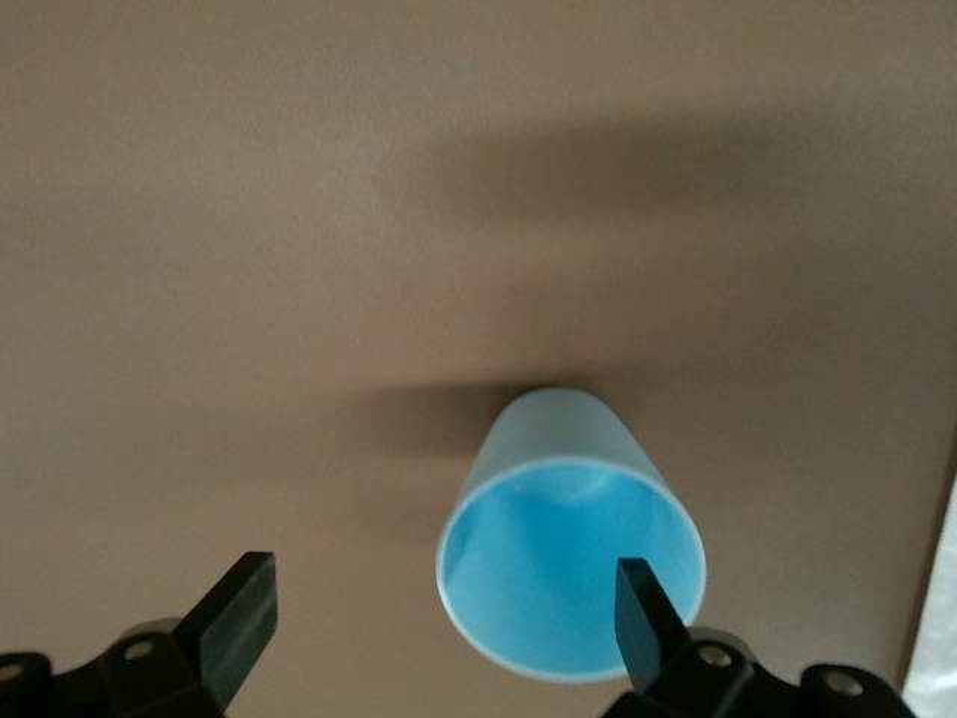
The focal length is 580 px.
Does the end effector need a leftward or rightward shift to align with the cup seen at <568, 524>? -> Right
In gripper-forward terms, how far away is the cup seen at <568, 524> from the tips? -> 7.6 cm
